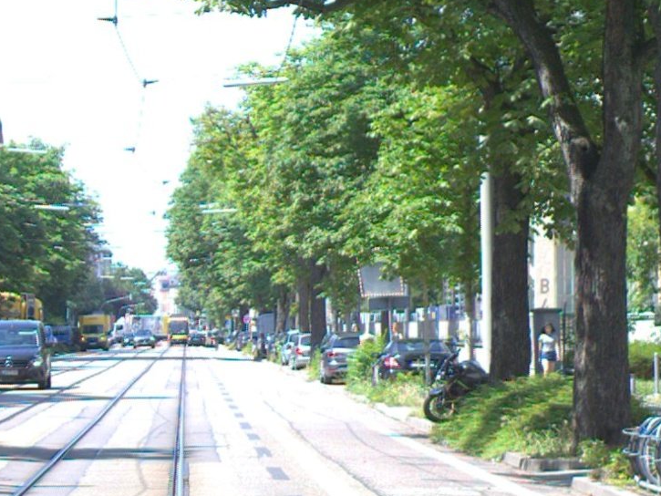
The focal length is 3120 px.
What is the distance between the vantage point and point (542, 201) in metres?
47.6

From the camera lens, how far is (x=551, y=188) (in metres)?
44.1

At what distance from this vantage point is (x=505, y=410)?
42.6 meters

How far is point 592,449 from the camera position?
35785 millimetres

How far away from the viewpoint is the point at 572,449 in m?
35.9

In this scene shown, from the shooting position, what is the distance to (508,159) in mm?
45820
